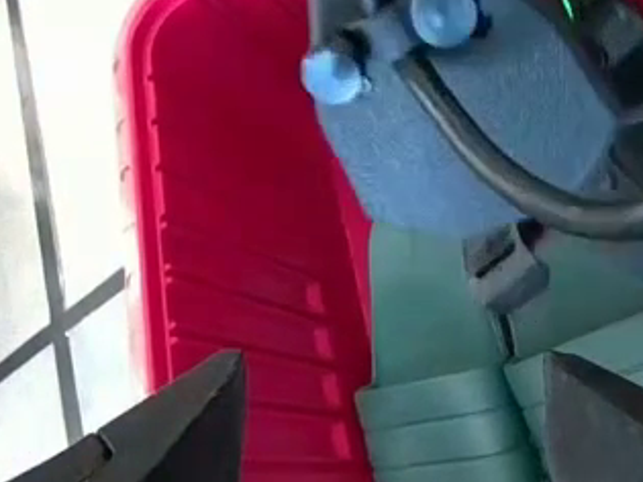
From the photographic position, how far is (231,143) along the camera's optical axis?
433mm

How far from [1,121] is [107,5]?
685mm

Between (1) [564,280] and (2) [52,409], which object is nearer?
(1) [564,280]

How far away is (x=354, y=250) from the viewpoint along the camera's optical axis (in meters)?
0.49

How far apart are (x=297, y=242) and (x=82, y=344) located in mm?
1792

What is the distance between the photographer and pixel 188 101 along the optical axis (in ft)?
1.36

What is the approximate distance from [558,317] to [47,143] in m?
2.43

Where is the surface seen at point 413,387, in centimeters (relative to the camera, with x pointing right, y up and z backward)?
(5.6, -8.8, -39.4)

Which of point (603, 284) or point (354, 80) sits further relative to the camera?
point (603, 284)

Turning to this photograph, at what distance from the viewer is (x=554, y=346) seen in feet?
1.20

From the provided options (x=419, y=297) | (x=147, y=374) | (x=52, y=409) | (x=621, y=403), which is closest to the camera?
(x=621, y=403)

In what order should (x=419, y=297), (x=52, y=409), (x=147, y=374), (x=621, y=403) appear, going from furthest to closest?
(x=52, y=409), (x=419, y=297), (x=147, y=374), (x=621, y=403)

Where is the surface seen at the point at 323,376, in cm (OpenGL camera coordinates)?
(0.2, -8.4, -40.4)

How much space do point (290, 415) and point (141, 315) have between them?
10.1 centimetres

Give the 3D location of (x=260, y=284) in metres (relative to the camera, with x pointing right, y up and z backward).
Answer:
(-0.036, -0.026, -0.396)

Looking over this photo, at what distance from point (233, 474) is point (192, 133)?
1.085 feet

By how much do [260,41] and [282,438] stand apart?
0.825 feet

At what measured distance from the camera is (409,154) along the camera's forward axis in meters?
0.17

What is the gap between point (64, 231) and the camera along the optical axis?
2.27 metres

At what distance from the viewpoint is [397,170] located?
0.574 ft

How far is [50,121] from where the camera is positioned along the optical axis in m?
2.52

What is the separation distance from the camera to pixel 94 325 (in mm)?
2040
